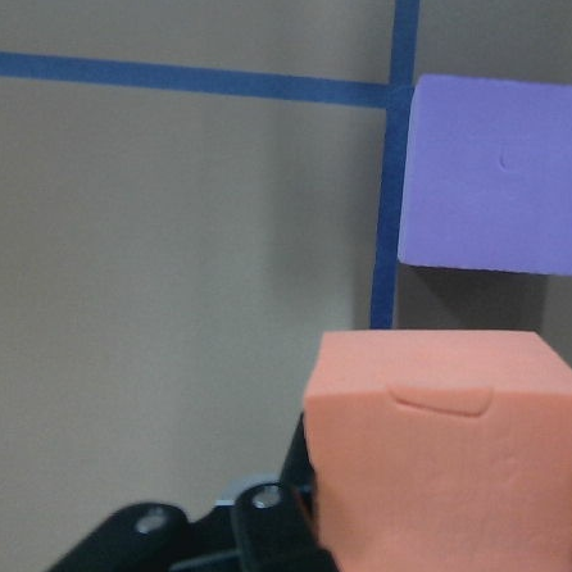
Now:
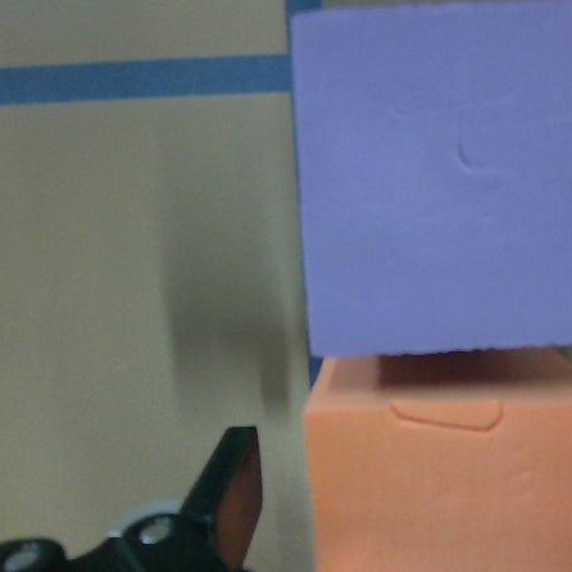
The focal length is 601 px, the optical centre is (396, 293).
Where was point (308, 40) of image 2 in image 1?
[427, 89]
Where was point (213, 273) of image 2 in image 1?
[317, 221]
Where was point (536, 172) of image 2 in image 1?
[539, 176]
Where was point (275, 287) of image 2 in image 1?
[357, 235]
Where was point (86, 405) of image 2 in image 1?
[217, 299]
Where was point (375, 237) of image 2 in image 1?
[448, 200]
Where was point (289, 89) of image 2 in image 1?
[385, 107]
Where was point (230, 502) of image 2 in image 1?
on the gripper
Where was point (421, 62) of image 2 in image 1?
[486, 109]
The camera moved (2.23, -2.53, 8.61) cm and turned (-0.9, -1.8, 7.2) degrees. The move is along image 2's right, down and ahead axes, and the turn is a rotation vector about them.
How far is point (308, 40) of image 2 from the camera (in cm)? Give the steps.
Same point in image 1: (427, 89)
Lens distortion: small
Corrected for the turn = (427, 89) rotated by (0.9, 1.8, -7.2) degrees = (420, 75)
Parallax in x = 420 - 308 = 112 px
Pixels from centre = 420 - 396 = 24 px
Depth = (focal length * move right - pixels from centre * move ahead) / parallax = (601 * 2.23 - 24 * 8.61) / 112 = (1340.23 - 206.64) / 112 = 1133.59 / 112 = 10.1 cm
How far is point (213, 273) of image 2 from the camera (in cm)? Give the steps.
Same point in image 1: (317, 221)
Lens distortion: small
Corrected for the turn = (317, 221) rotated by (0.9, 1.8, -7.2) degrees = (327, 221)
Parallax in x = 327 - 213 = 114 px
Pixels from centre = 327 - 396 = -69 px
Depth = (focal length * move right - pixels from centre * move ahead) / parallax = (601 * 2.23 - (-69) * 8.61) / 114 = (1340.23 - (-594.09)) / 114 = 1934.32 / 114 = 17.0 cm
